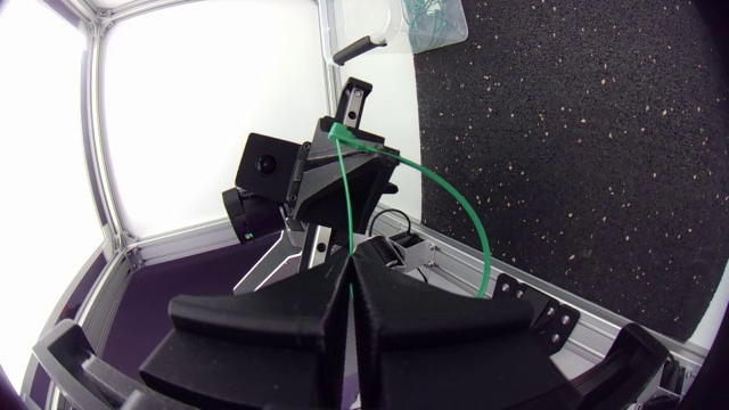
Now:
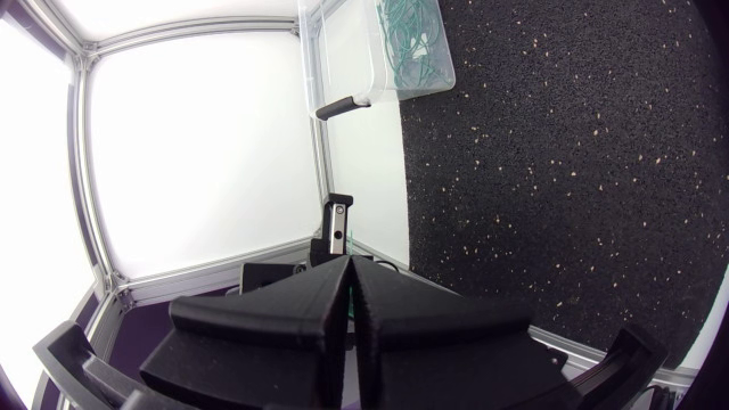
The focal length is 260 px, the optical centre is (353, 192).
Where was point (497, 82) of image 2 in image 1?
[507, 34]
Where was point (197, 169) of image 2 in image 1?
[211, 125]
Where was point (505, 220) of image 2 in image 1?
[517, 167]
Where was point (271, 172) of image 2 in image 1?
[285, 129]
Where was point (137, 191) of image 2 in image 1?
[149, 149]
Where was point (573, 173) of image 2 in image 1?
[583, 120]
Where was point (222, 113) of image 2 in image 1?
[237, 71]
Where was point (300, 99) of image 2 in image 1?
[314, 59]
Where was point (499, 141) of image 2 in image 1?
[511, 89]
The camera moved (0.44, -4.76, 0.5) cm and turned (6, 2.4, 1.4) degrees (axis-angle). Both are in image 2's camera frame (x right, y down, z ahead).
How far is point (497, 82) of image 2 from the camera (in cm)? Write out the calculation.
In image 1: (507, 34)
Lens distortion: too large to triangulate
Depth ≈ 29.0 cm
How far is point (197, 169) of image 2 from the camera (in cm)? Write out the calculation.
In image 1: (211, 125)
Lens distortion: too large to triangulate
Depth ≈ 63.0 cm
